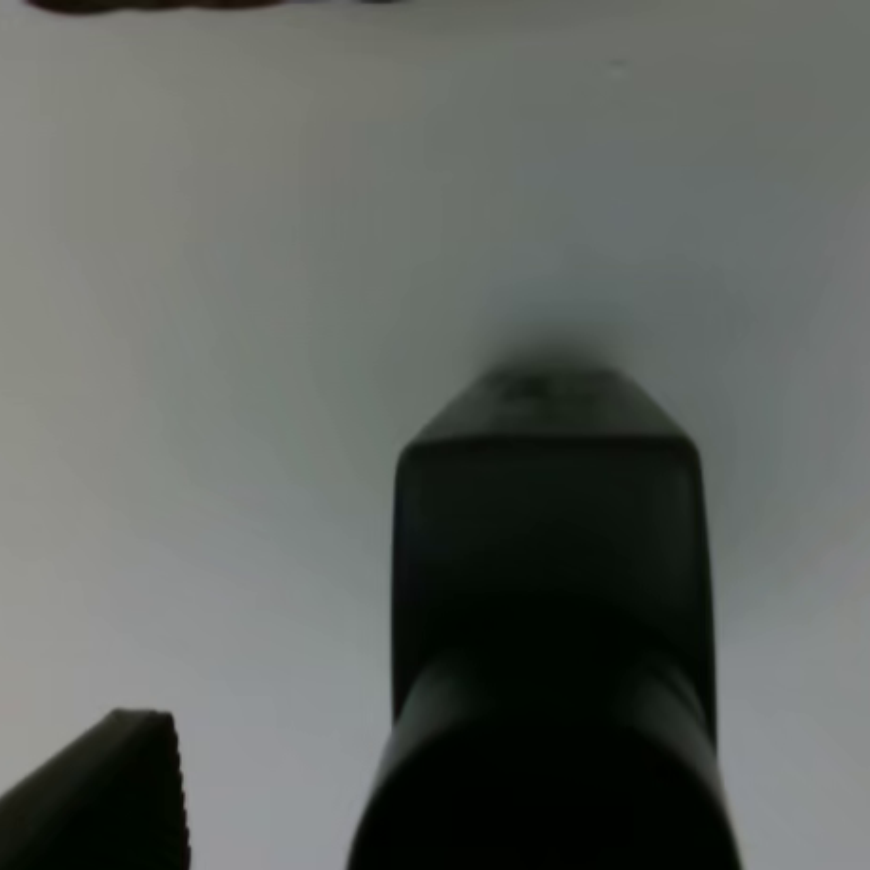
**Question:** What is the current distance between the fingertips and the bottle at column 553, row 568?
**Answer:** 0.8 inches.

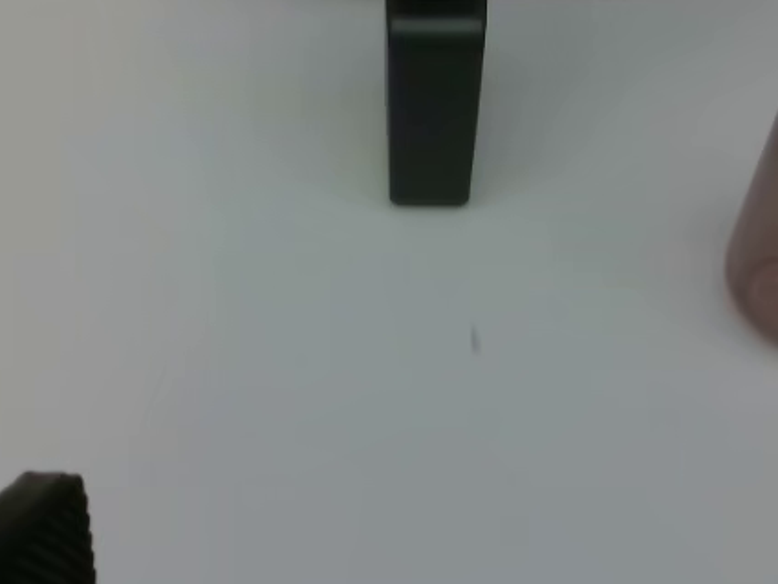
**Question:** What is the current distance between the fingertips and the bottle?
**Answer:** 10.6 inches.

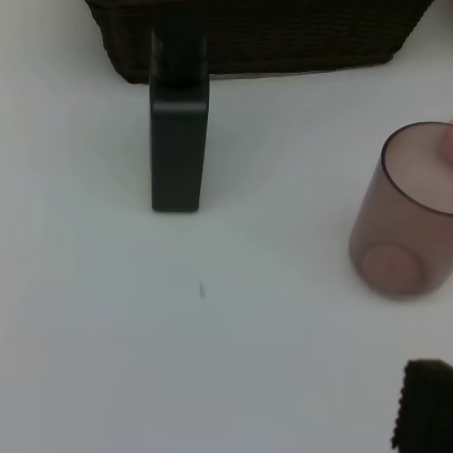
**Question:** What is the current distance between the fingertips and the dark green pump bottle?
**Answer:** 10.7 inches.

